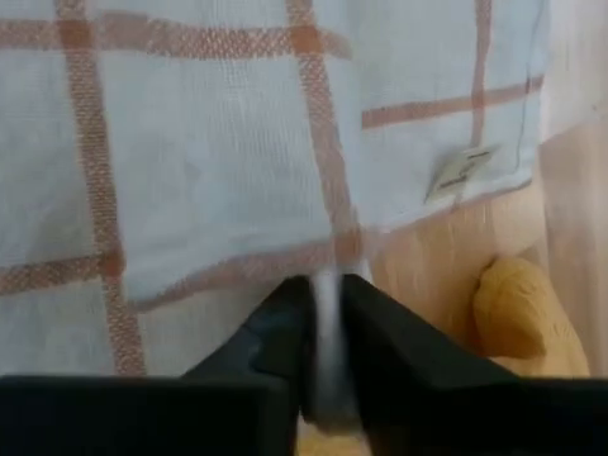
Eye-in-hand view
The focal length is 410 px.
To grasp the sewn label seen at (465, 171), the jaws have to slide right.
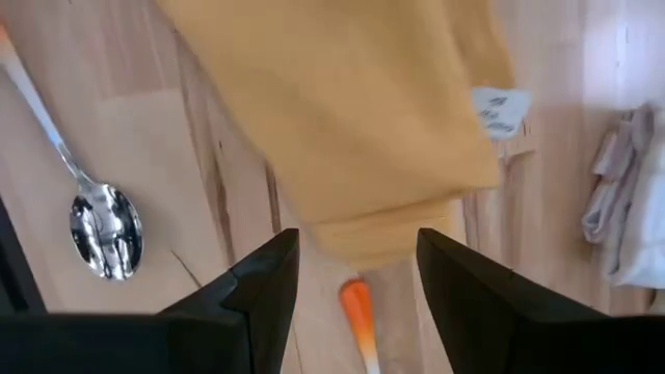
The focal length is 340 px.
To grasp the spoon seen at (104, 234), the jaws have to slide left.
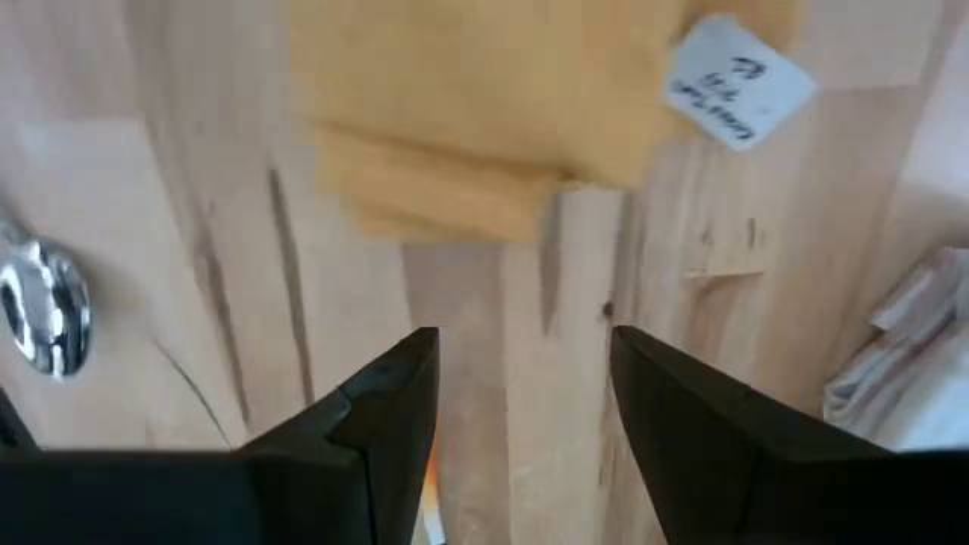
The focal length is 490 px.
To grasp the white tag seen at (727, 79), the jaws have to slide right.
